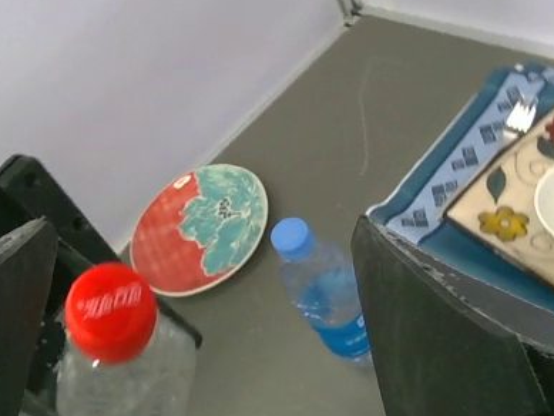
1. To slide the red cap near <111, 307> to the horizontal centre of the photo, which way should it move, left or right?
Right
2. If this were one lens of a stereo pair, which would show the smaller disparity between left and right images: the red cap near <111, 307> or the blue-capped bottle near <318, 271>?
The blue-capped bottle
